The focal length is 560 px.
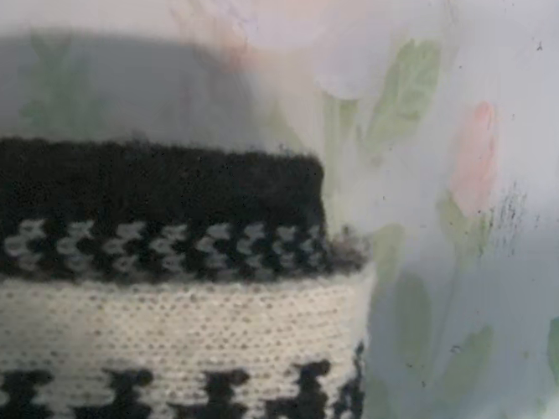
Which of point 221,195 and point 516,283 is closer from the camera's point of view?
point 221,195

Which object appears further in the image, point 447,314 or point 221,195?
point 447,314

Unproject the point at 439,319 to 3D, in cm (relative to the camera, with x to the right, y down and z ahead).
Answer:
(6.8, 4.6, 26.6)

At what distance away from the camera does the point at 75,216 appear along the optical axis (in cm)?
11.4

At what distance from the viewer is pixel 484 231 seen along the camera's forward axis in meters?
0.286

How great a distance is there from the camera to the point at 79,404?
4.12 inches

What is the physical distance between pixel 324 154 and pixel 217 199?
0.069 metres

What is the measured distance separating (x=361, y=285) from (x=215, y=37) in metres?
0.074

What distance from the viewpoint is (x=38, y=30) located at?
119 mm

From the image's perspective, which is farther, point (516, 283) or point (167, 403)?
point (516, 283)

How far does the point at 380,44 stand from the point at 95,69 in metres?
0.114

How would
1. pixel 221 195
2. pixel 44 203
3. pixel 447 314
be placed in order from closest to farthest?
pixel 44 203 → pixel 221 195 → pixel 447 314

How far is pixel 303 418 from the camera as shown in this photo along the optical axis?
0.125 m

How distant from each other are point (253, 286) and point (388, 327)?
130 millimetres

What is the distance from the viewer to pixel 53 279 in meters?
0.104

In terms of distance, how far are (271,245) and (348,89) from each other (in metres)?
0.084

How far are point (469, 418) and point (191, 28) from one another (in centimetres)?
23.8

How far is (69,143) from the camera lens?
0.119m

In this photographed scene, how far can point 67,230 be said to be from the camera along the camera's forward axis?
11.2 cm

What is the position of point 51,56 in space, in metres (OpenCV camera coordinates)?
(-0.053, -0.033, 0.122)

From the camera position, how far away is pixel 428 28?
0.229 meters

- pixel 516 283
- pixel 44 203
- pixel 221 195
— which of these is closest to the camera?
pixel 44 203

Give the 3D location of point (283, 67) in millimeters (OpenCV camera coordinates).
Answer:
(0, -41, 176)
